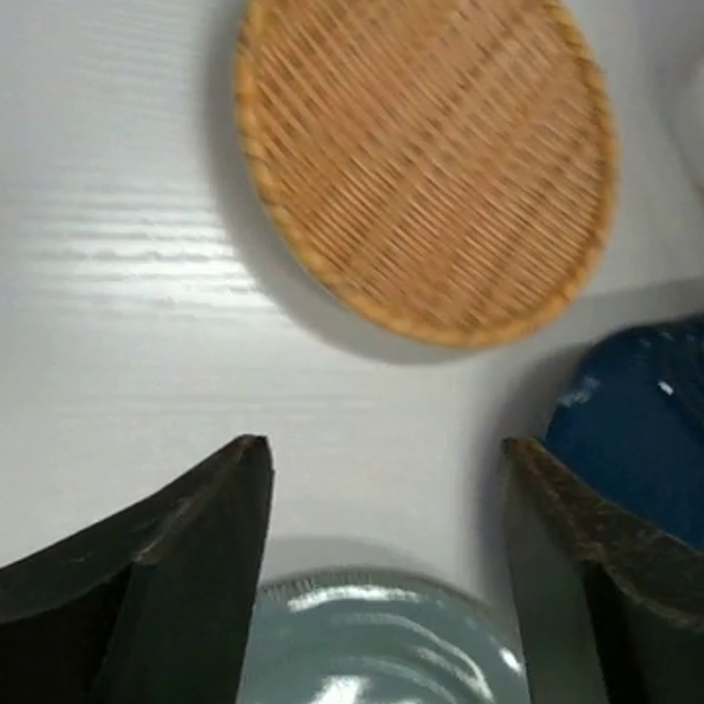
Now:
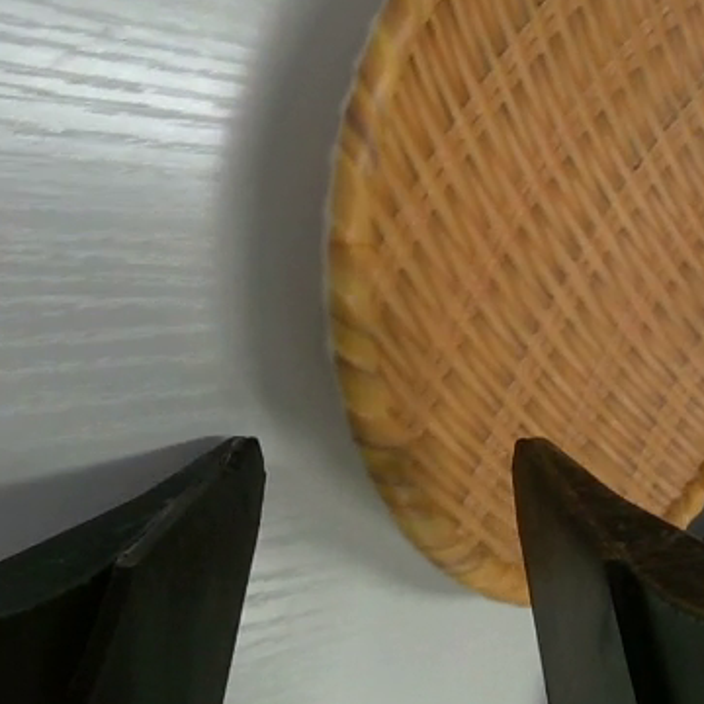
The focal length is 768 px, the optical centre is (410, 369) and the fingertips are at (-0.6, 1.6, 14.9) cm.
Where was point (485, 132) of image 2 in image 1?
[340, 59]
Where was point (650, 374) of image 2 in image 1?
[504, 219]
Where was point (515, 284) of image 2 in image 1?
[381, 150]
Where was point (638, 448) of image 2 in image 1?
[500, 265]
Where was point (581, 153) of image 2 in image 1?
[419, 79]
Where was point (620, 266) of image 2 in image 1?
[468, 151]
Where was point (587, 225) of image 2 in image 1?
[435, 122]
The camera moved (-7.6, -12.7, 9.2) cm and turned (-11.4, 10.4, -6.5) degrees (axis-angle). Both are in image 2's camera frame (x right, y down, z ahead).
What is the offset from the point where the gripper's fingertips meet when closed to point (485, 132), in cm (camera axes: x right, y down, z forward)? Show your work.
Match in image 1: (340, 59)
Lens distortion: small
With the camera's turn undone = (340, 59) rotated by (11.4, -10.4, 6.5) degrees = (230, -167)
Disparity in y = -167 − 132 = -299 px
Pixels from centre = -167 − 369 = -536 px
Depth = (focal length × move down − pixels from centre × move ahead) ÷ disparity = (768 × (-12.7) − (-536) × 9.2) ÷ (-299) = (-9753.6 − (-4931.2)) ÷ (-299) = -4822.4 ÷ (-299) = 16.1 cm
Right of the camera = (x − centre x) × depth ÷ focal length = (485 − 410) × 16.1 ÷ 768 = 1.6 cm
Down from the camera = (y − centre y) × depth ÷ focal length = (132 − 369) × 16.1 ÷ 768 = -5.0 cm
Offset = (right, down, depth) − fingertips = (1.6, -5.0, 16.1) − (-0.6, 1.6, 14.9) = (2.2, -6.6, 1.2) cm
Between the fingers? no
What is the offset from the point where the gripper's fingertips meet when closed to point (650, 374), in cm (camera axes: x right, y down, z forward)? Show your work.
Match in image 1: (504, 219)
Lens distortion: small
With the camera's turn undone = (504, 219) rotated by (11.4, -10.4, 6.5) degrees = (392, 58)
Disparity in y = 58 − 374 = -316 px
Pixels from centre = 58 − 369 = -311 px
Depth = (focal length × move down − pixels from centre × move ahead) ÷ disparity = (768 × (-12.7) − (-311) × 9.2) ÷ (-316) = (-9753.6 − (-2861.2)) ÷ (-316) = -6892.4 ÷ (-316) = 21.8 cm
Right of the camera = (x − centre x) × depth ÷ focal length = (650 − 410) × 21.8 ÷ 768 = 6.8 cm
Down from the camera = (y − centre y) × depth ÷ focal length = (374 − 369) × 21.8 ÷ 768 = 0.1 cm
Offset = (right, down, depth) − fingertips = (6.8, 0.1, 21.8) − (-0.6, 1.6, 14.9) = (7.4, -1.5, 6.9) cm
Between the fingers? no
